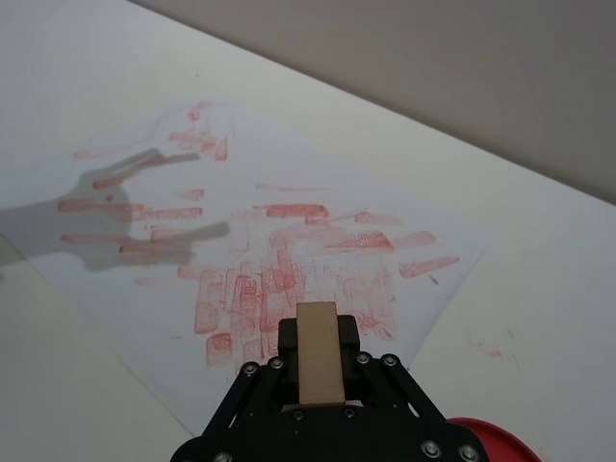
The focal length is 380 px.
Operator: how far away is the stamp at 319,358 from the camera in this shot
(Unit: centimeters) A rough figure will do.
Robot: 14 cm
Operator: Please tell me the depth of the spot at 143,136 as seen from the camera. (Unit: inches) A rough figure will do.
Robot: 12 in
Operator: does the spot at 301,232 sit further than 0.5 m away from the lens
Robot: no
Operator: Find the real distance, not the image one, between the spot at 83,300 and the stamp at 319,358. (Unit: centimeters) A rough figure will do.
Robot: 14 cm
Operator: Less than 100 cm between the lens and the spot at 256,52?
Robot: yes
